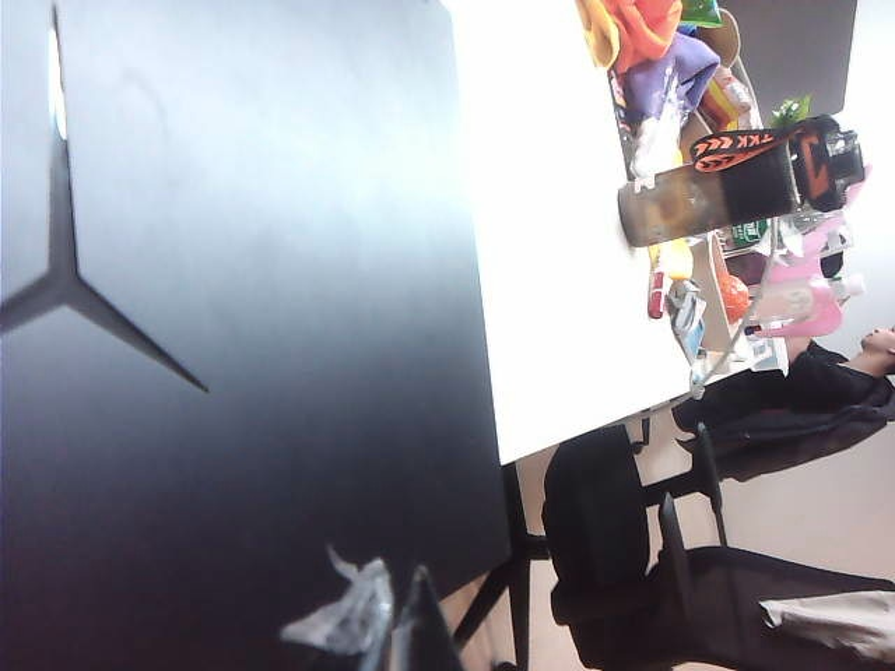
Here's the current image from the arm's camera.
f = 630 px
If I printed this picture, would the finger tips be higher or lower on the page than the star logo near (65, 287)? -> Lower.
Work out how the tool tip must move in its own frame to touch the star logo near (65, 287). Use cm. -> Left by 7 cm, up by 3 cm, forward by 5 cm.
